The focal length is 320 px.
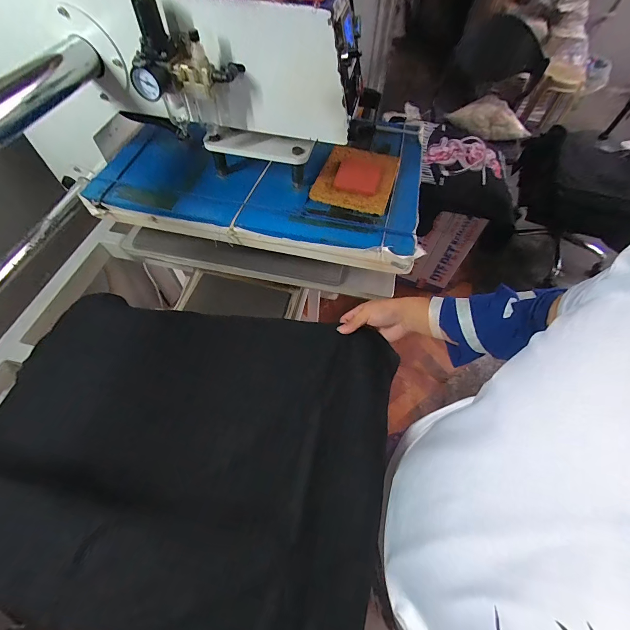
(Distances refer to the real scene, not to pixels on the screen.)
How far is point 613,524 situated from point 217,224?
1.875ft

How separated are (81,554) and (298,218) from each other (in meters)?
0.56

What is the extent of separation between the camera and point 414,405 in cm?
140.5

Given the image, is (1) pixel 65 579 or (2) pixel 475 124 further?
(2) pixel 475 124

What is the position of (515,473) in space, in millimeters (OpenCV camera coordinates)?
(139, 110, 220)

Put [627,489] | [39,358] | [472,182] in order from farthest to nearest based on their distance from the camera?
[472,182] > [39,358] > [627,489]

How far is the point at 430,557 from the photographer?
0.30m

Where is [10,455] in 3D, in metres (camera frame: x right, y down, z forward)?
(-0.426, 0.197, 0.442)

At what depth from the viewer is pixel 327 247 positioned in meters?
0.54

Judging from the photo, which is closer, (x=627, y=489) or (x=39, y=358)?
(x=627, y=489)

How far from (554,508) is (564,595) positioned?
4.0 cm

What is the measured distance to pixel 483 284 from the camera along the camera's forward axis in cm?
182.3

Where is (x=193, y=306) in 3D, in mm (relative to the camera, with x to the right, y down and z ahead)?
(-299, -22, 780)

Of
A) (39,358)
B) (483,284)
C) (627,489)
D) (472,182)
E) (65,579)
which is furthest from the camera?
(483,284)

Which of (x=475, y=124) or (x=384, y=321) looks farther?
(x=475, y=124)

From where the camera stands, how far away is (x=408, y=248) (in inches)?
20.96

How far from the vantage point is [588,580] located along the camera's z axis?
0.16 m

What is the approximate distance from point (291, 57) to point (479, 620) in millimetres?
612

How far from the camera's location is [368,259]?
542 millimetres

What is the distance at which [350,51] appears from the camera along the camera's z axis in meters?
0.41

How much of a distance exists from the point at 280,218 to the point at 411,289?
138.3 cm

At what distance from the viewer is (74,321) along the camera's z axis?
0.57 m

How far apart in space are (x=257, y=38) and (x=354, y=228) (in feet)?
0.94
